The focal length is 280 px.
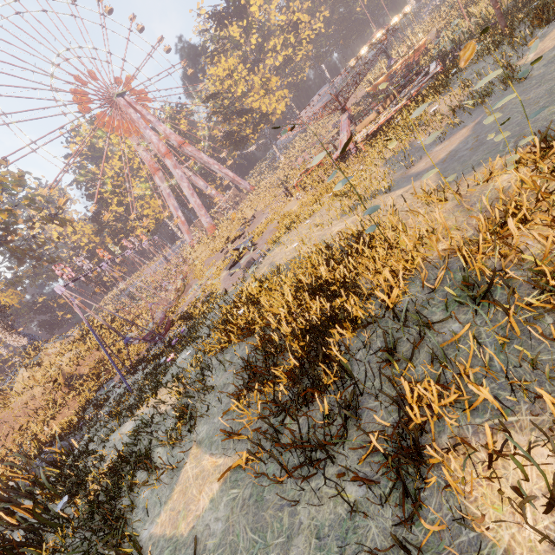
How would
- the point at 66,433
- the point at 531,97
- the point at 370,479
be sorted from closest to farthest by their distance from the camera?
the point at 370,479
the point at 531,97
the point at 66,433

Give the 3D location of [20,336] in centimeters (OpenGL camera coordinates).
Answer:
(-2704, -616, -2919)

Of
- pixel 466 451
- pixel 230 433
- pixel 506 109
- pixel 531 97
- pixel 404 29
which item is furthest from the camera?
pixel 404 29

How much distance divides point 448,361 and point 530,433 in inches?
34.5

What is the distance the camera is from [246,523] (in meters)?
3.17

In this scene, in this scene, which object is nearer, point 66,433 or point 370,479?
point 370,479

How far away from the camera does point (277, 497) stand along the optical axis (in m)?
3.16

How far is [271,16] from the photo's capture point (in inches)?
2562

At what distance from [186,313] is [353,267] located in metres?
15.1

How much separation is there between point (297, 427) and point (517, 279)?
124 inches

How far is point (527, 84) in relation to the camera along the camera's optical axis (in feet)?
23.2

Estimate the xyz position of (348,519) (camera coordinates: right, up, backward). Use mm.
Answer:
(648, -2223, -2545)

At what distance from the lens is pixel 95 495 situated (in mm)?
5461

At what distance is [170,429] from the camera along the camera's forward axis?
554 centimetres

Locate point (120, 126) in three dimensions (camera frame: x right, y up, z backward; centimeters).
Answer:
(-2651, 2563, -4700)

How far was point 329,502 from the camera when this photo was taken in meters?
2.76

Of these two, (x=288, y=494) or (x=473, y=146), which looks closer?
(x=288, y=494)

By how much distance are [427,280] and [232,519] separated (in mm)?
3977

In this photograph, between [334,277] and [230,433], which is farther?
[334,277]

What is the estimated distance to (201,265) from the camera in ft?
101

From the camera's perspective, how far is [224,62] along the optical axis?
1693 inches

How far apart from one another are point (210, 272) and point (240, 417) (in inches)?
779

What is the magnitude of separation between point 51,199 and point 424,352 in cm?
10359
